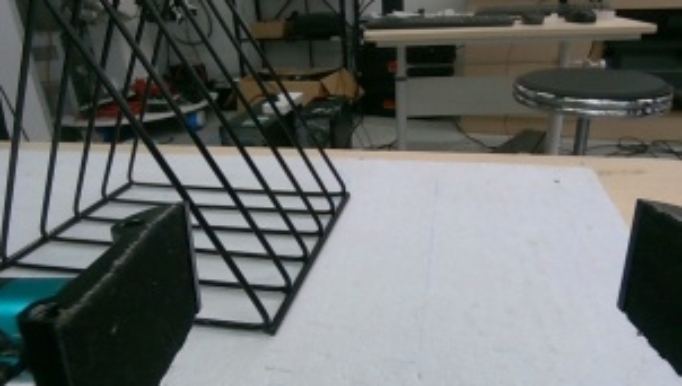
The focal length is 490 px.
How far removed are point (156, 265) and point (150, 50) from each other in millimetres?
3427

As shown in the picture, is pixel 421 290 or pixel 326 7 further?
pixel 326 7

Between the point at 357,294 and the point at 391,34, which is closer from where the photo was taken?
the point at 357,294

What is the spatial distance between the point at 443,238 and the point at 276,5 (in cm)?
334.8

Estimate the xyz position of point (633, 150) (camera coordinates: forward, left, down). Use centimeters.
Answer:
(225.4, -137.4, -20.1)

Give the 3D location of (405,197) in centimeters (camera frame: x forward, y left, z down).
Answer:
(36.7, -4.8, 0.4)

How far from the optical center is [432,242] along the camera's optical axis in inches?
11.95

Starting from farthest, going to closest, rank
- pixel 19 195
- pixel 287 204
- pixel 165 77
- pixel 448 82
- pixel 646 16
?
pixel 165 77
pixel 646 16
pixel 448 82
pixel 19 195
pixel 287 204

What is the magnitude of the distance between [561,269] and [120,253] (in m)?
0.252

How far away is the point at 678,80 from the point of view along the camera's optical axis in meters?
2.248

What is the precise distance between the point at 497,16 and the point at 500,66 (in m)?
0.895

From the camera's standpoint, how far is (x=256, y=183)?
1.342ft

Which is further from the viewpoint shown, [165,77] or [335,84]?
[165,77]

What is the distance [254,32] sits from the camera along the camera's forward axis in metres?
3.212

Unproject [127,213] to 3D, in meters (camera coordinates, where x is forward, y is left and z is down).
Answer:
(0.368, 0.158, 0.015)

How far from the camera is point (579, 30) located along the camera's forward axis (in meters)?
1.321

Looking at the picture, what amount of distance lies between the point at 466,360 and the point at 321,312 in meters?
0.074

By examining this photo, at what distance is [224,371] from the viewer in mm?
213

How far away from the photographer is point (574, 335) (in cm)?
21.9

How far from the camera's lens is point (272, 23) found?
316.4 cm

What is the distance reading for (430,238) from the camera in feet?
1.016

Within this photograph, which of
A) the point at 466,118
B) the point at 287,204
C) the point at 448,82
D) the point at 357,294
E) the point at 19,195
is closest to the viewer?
the point at 357,294

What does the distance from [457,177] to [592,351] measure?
20.6 cm
